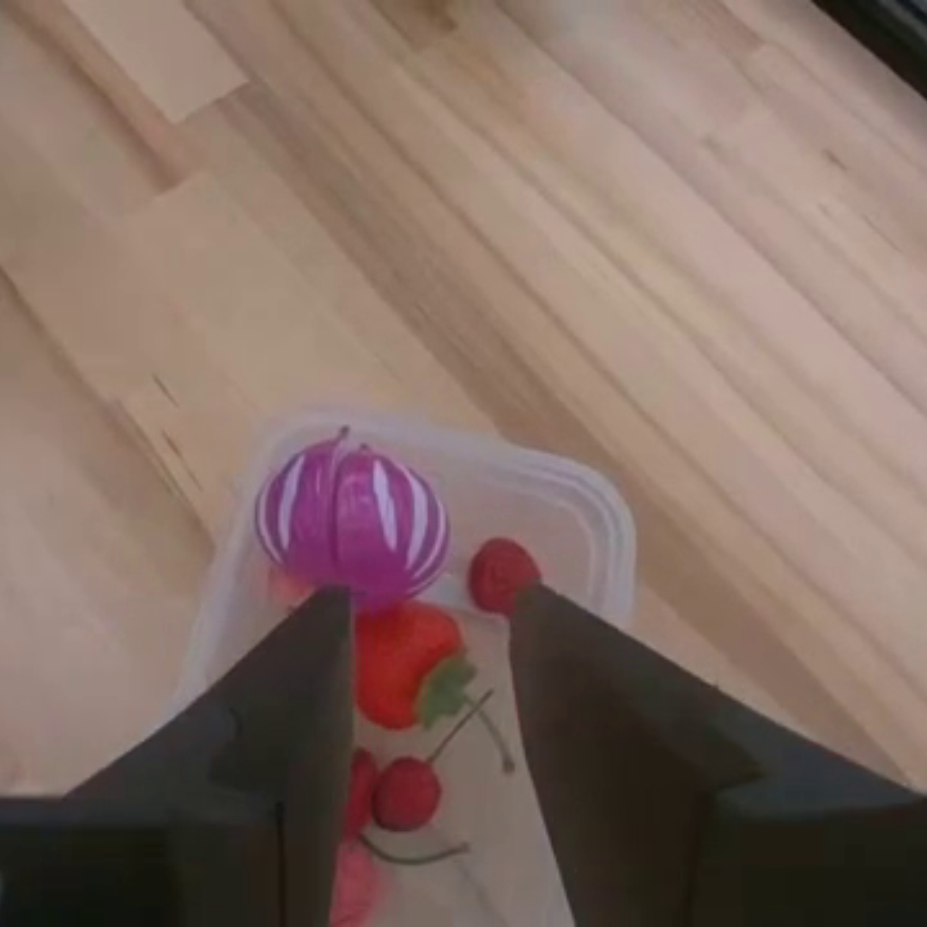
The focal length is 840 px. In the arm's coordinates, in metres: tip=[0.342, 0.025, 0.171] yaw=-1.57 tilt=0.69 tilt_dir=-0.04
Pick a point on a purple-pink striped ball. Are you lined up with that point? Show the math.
Purple-pink striped ball: pixel (351, 524)
Where the gripper would land, going straight down: (384, 698)
Offset right in the image ~ -0.011 m
Offset up in the image ~ 0.041 m
Image right, in the arm's axes = (cos(yaw), sin(yaw)) = (cos(-1.57), sin(-1.57)) = (0.001, -1.000)
Image up, in the arm's axes = (-sin(yaw), cos(yaw)) = (1.000, 0.001)
Move = offset right * image right + offset up * image up = -0.011 * (0.001, -1.000) + 0.041 * (1.000, 0.001) = (0.041, 0.011) m
Goal = tip + move = (0.342, 0.025) + (0.041, 0.011) = (0.383, 0.036) m
Distance to move = sqrt(0.041**2 + 0.011**2) = 0.042 m
Lined up (within 0.02 m)? 0.042 >= 0.02, so no
